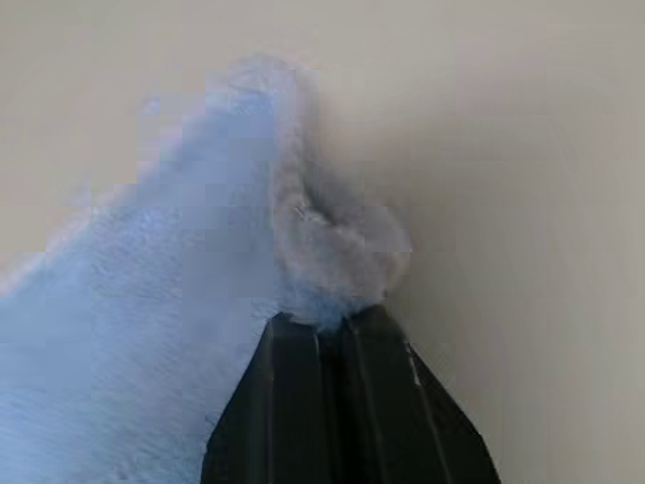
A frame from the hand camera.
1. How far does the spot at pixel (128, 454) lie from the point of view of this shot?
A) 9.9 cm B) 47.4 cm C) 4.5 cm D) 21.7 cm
A) 9.9 cm
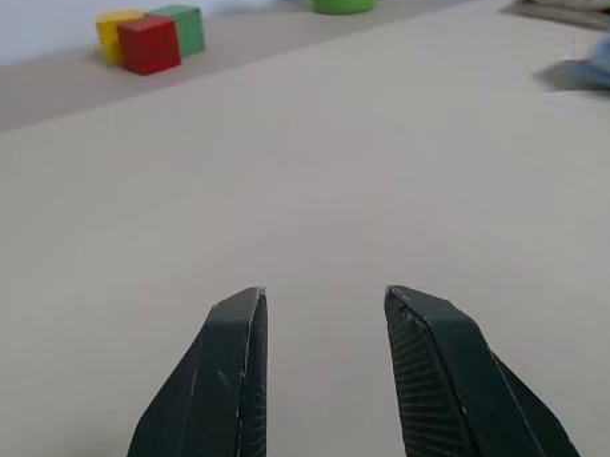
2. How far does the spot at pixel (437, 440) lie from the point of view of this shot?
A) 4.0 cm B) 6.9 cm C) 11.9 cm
B) 6.9 cm
